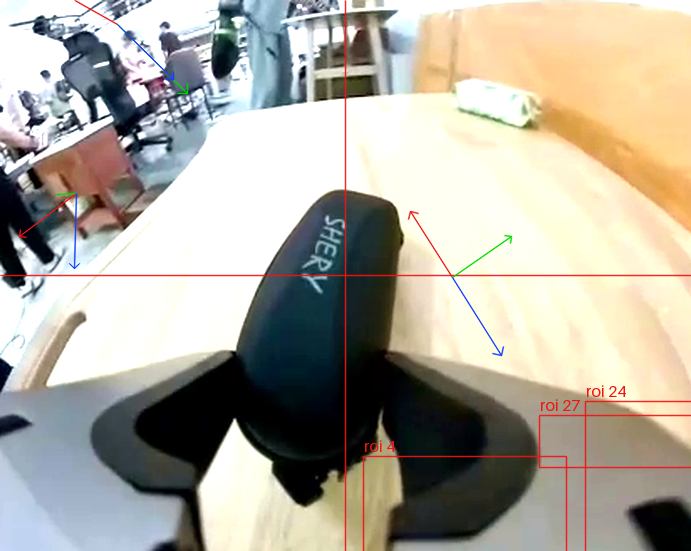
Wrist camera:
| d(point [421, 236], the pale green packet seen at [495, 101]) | 0.388 m. |
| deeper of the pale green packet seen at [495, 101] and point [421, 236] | The pale green packet seen at [495, 101]. |
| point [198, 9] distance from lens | 2.835 m. |
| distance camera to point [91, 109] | 1.020 m. |
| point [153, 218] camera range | 0.255 m. |
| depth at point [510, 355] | 0.146 m. |
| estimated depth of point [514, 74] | 0.445 m. |
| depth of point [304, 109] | 0.506 m. |
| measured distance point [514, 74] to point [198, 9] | 6.355 m. |
